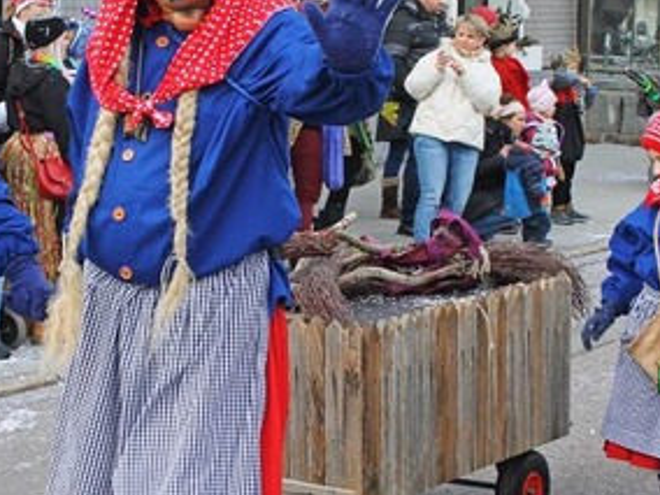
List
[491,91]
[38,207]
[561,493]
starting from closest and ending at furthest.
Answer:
1. [561,493]
2. [38,207]
3. [491,91]

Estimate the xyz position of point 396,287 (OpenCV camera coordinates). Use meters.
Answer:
(0.21, 0.13, 5.82)

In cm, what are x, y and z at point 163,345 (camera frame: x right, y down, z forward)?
(-38, 22, 412)

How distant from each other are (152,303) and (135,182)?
28cm

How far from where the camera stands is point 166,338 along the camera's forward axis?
411 centimetres

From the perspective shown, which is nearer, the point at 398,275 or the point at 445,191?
the point at 398,275

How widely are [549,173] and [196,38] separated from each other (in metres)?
8.40

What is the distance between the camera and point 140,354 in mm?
4153

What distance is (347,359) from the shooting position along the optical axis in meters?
5.25

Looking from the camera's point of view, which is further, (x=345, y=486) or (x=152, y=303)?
(x=345, y=486)

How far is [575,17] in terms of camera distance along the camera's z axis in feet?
71.8

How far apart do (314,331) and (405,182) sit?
7390mm

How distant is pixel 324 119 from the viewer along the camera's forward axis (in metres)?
3.95

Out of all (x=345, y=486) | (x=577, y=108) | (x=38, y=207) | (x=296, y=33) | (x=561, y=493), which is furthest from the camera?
(x=577, y=108)

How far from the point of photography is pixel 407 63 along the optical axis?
12475mm

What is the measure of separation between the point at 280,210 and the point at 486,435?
71.1 inches

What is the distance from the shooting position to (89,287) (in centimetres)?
429

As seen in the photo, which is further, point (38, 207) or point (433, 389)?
point (38, 207)

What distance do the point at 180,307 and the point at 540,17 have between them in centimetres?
1756

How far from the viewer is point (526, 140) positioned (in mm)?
12140

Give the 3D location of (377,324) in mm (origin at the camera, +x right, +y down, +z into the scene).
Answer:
(137, 221, 5253)

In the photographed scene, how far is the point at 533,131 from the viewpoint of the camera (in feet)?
39.9

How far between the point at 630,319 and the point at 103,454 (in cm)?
220
